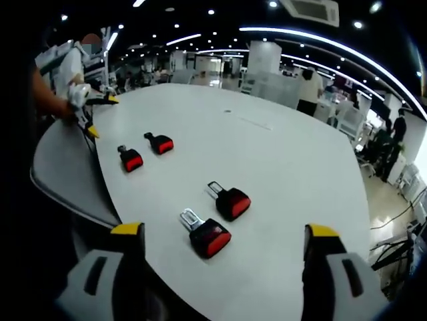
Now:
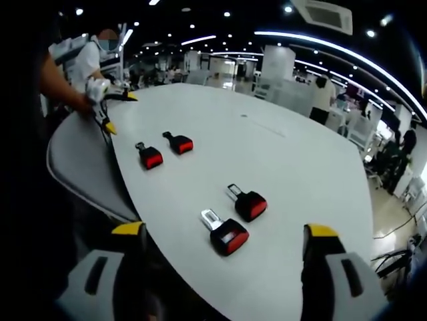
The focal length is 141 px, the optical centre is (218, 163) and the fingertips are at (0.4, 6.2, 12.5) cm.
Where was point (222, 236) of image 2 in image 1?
[202, 237]
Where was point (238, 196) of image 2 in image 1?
[219, 194]
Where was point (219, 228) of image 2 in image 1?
[198, 229]
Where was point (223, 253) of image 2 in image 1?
[204, 255]
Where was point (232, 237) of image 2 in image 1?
[213, 238]
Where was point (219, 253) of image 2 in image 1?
[200, 255]
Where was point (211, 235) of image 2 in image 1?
[190, 236]
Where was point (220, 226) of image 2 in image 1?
[200, 227]
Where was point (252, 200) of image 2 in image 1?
[233, 198]
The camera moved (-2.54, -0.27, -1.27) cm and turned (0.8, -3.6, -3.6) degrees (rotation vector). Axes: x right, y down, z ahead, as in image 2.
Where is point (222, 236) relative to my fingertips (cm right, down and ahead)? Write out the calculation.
Match in image 1: (202, 237)
Lens distortion: too large to triangulate
Depth ≈ 19.0 cm
Right of the camera ≈ 0.5 cm
Down from the camera ≈ 10.8 cm
Offset = (right, down, depth) - fingertips = (0.5, 10.8, 19.0) - (0.4, 6.2, 12.5) = (0.1, 4.6, 6.5) cm
If I closed now, would that point be between the fingertips? no
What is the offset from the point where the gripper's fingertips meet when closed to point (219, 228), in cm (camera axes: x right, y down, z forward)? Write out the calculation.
Match in image 1: (198, 229)
Lens distortion: too large to triangulate
Depth ≈ 20.4 cm
Right of the camera ≈ 0.1 cm
Down from the camera ≈ 10.1 cm
Offset = (right, down, depth) - fingertips = (0.1, 10.1, 20.4) - (0.4, 6.2, 12.5) = (-0.3, 3.9, 7.9) cm
If I closed now, would that point be between the fingertips? no
